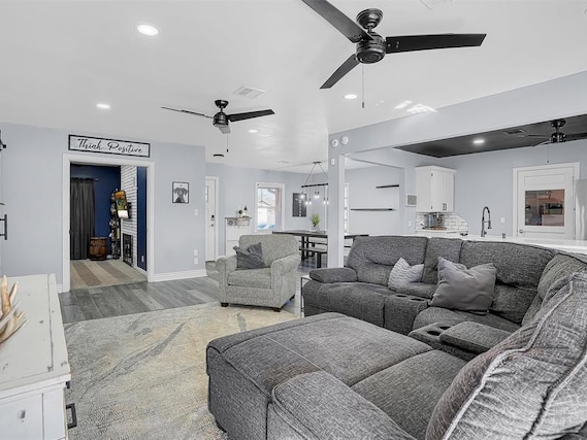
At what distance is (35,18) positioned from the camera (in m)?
2.22

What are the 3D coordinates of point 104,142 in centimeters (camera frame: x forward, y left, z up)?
(538, 303, 124)

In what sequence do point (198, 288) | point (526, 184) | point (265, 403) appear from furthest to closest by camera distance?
point (526, 184), point (198, 288), point (265, 403)

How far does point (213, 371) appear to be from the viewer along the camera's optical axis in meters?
1.78

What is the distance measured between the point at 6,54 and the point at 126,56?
96 centimetres

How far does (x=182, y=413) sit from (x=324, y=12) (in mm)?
2379

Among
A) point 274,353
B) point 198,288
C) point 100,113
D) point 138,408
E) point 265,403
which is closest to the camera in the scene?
point 265,403

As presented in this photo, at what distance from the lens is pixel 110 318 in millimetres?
3783

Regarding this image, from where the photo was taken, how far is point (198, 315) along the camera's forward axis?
12.8 feet

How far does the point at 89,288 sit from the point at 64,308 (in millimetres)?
1240

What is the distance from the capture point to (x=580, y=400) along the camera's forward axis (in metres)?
0.65

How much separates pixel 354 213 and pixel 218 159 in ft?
13.1

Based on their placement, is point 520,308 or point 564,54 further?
point 564,54

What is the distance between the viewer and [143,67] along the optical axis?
9.75ft

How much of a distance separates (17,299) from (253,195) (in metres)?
7.80

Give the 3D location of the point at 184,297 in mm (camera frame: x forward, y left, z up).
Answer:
(4789, 1554, -1099)

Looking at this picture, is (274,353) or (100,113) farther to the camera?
(100,113)

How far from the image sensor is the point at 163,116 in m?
4.48

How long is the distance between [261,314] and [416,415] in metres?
2.95

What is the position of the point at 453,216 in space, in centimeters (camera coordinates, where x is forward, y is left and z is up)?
(741, -343, 6)

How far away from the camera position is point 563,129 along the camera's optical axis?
508 cm

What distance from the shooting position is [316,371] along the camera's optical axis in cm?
134

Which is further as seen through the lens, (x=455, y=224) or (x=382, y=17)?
(x=455, y=224)
